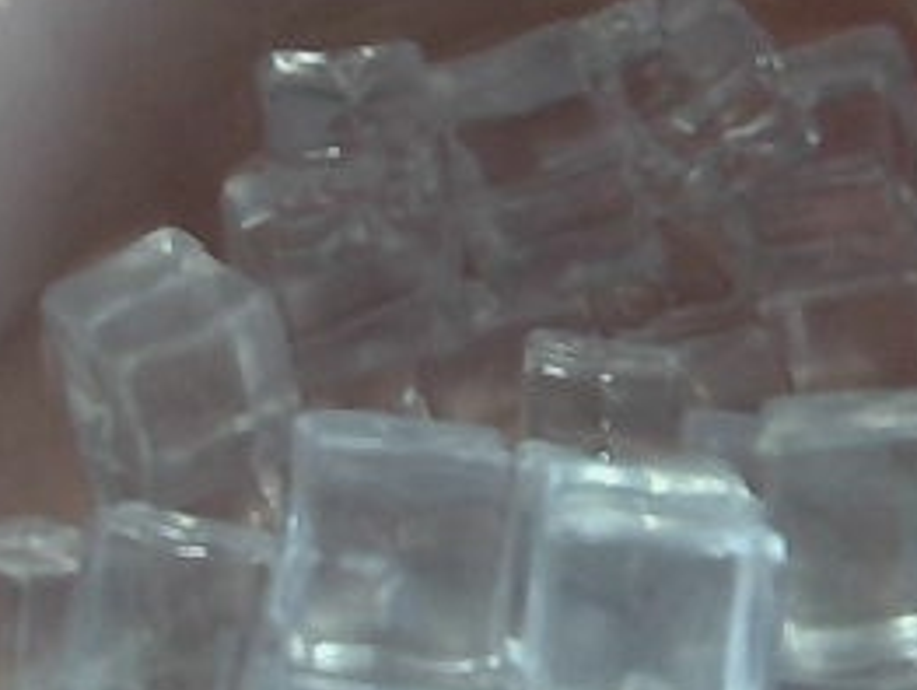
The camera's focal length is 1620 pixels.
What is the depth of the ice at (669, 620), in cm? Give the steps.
Actual size ≈ 2.3 cm
Opposite edges: (527, 611), (778, 627)
Apparent size = √((778 - 527)² + (627 - 611)²) = 252 px
Depth = focal length · actual size / apparent size = 1620 · 2.3 / 252 = 14.8 cm
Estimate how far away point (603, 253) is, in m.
0.183
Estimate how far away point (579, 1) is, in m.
0.174
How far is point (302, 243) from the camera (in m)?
0.180
